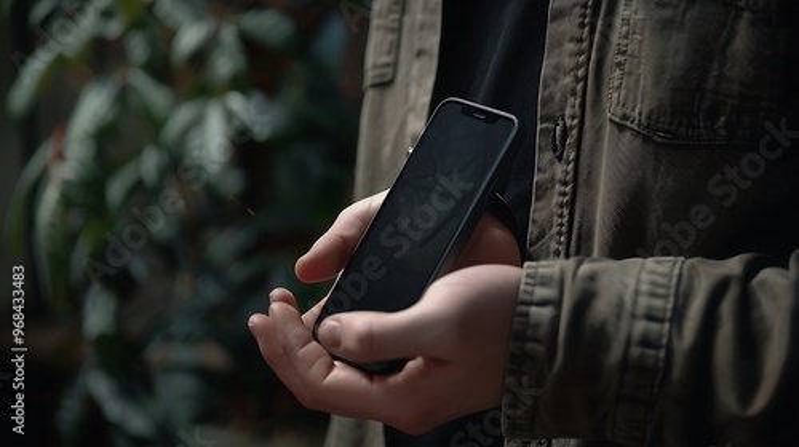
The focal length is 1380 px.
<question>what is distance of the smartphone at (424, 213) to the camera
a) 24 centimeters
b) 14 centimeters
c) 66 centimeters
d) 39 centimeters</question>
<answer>c</answer>
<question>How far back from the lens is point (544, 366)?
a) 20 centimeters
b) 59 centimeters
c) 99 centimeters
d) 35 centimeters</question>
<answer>b</answer>
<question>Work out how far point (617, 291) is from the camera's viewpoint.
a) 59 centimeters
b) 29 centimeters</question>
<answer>a</answer>
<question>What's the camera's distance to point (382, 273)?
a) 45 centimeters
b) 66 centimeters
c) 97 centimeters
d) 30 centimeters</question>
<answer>b</answer>
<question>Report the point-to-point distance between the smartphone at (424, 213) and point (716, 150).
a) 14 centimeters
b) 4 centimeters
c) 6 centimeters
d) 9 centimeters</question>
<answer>a</answer>
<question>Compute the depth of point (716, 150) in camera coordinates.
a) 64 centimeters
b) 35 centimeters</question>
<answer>a</answer>
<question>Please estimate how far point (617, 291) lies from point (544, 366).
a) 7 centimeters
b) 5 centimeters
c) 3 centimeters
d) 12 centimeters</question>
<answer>b</answer>
